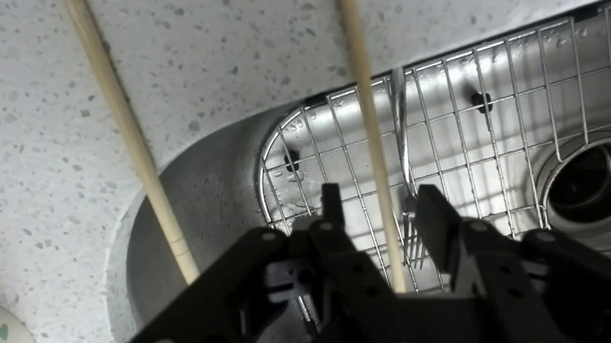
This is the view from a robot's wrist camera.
Question: Depth to the surface at [76, 13], please. (Unit: cm) Roughly is fine.
Answer: 13 cm

Question: How far is the surface at [10, 15] from the surface at [105, 333]? (Unit: cm) Roughly is fine.
Answer: 14 cm

Question: What's the depth to the surface at [431, 322]? (Unit: cm) Roughly is fine.
Answer: 9 cm

Question: How much extra distance from the camera does the surface at [466, 146] have compared with the surface at [105, 333]? (Unit: cm) Roughly is fine.
Answer: 20 cm

Question: What's the as-the-crow-flies distance from the surface at [499, 53] to the surface at [192, 286]? (Unit: cm) Roughly is fine.
Answer: 35 cm

Question: How far does the surface at [192, 286] lie from the point of view of this shot? (Unit: cm) Roughly is fine.
Answer: 10 cm

